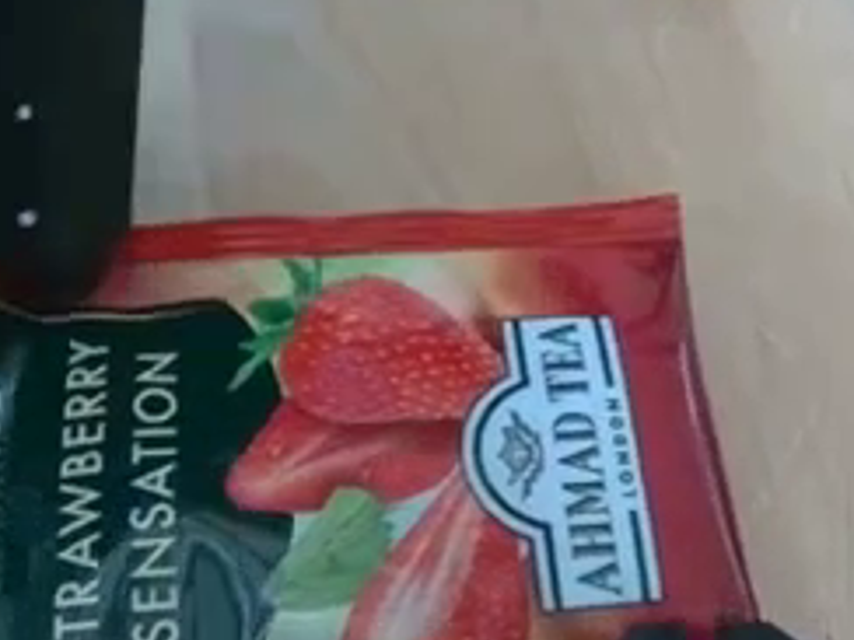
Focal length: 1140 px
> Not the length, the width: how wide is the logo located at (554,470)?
1.6 cm
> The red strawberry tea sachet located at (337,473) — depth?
10.0 cm
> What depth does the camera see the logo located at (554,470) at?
10.2 cm
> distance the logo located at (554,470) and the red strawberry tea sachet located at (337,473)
1.9 cm
